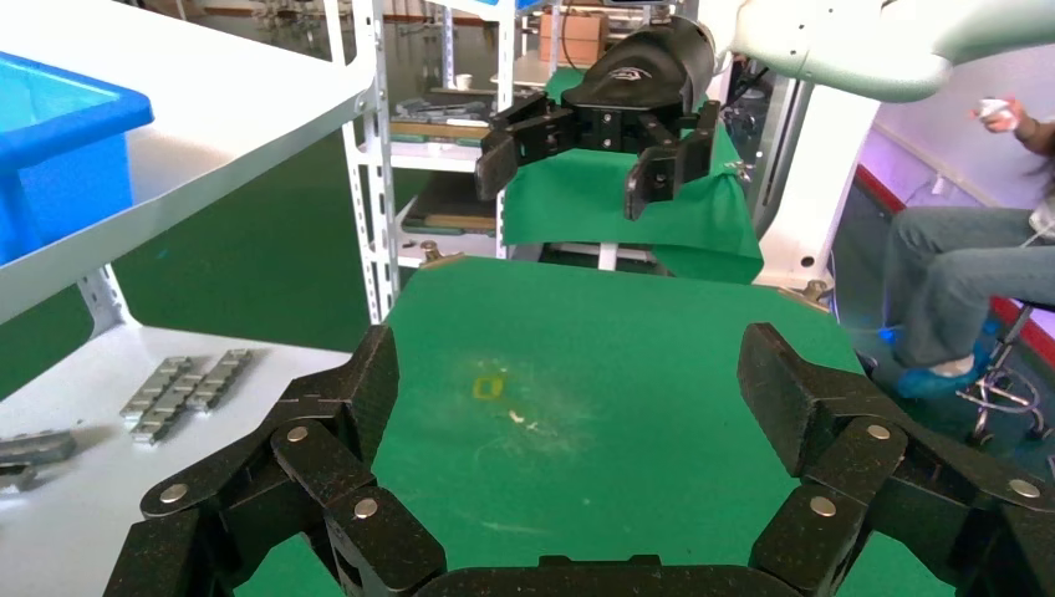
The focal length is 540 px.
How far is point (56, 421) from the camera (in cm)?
66.5
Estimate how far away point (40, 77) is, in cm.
33.1
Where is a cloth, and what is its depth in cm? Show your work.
Location: (565, 189)
Edge pixels: (507, 240), (746, 203)
Span in pixels = sqrt((746 - 507)^2 + (240 - 203)^2) = 242 px
Actual span: about 59.9 cm
Depth = focal length * actual span / span in pixels = 540 * 59.9 / 242 = 133.7 cm
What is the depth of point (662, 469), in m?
0.511
